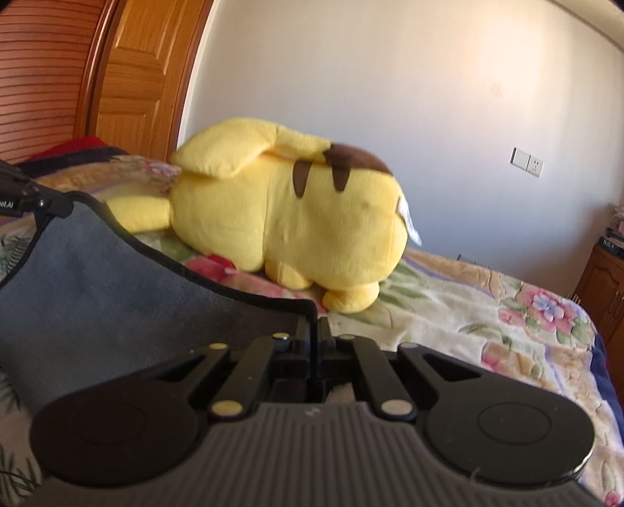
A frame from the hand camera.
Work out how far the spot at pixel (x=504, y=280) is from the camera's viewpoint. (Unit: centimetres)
57.9
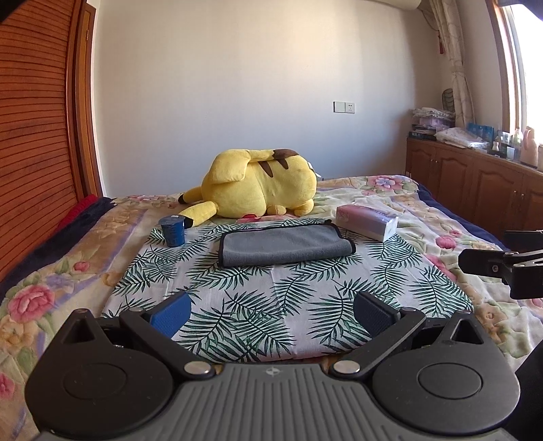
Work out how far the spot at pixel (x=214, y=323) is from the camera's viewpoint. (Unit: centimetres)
36.2
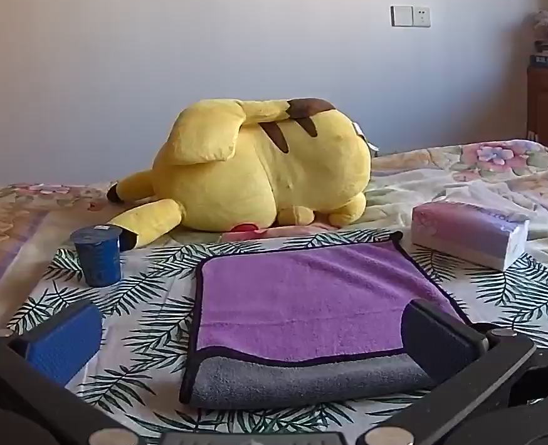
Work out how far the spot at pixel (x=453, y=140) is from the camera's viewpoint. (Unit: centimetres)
188.4
